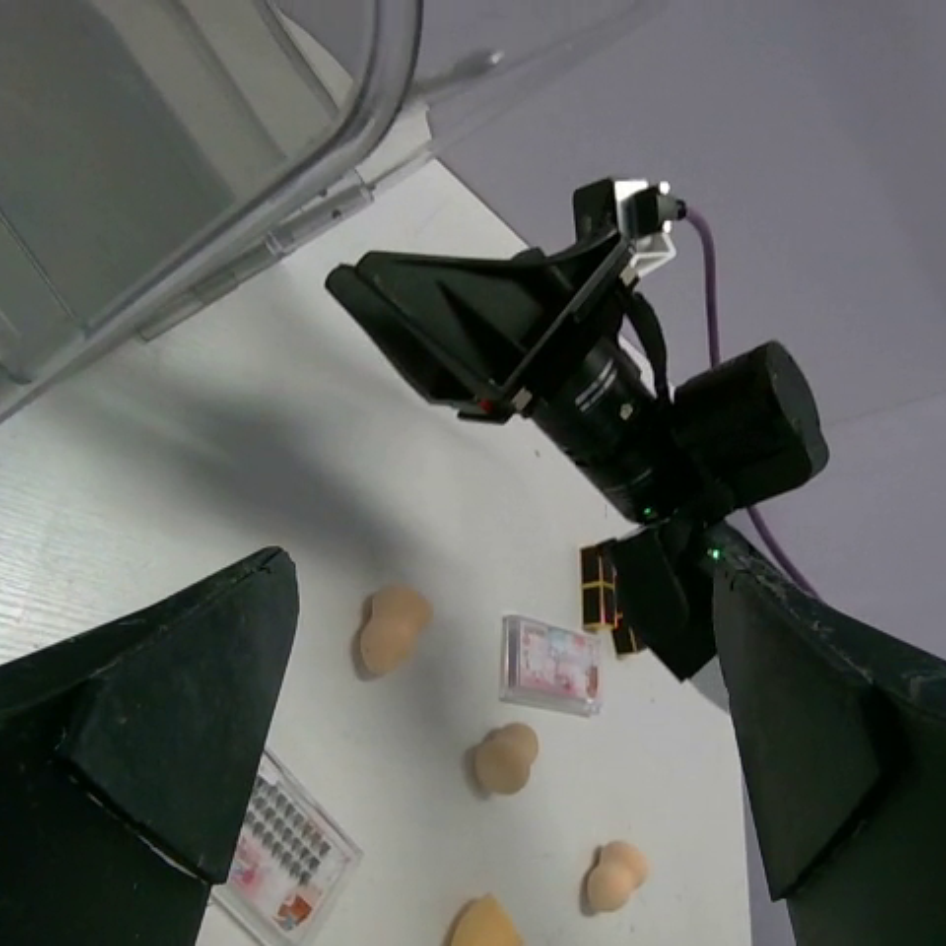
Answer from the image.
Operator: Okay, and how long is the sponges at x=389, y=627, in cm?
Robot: 5.6cm
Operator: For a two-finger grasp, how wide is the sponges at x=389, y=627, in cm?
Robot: 3.1cm
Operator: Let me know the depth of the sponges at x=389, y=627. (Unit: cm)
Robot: 47.4cm
